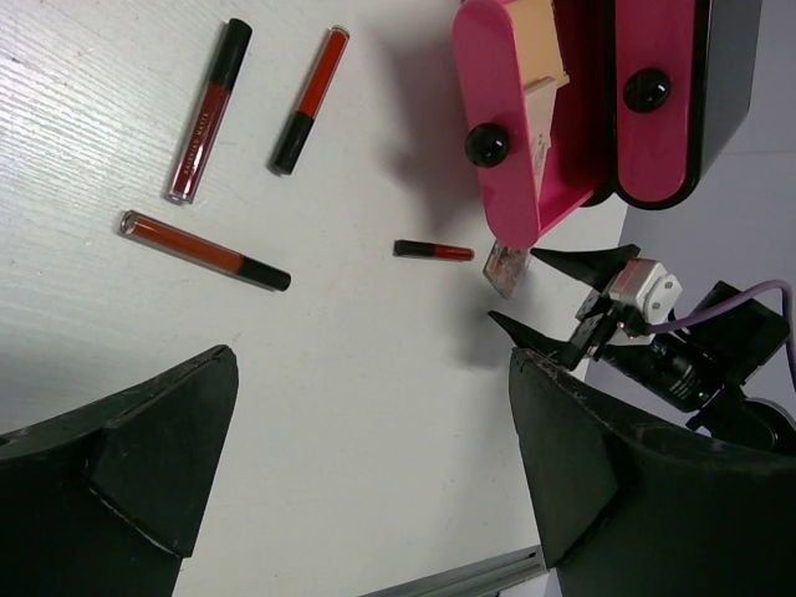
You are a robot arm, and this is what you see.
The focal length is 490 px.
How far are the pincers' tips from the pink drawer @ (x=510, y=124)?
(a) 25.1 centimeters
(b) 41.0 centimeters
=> (a)
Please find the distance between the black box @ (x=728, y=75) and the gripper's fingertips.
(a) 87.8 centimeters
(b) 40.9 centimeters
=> (b)
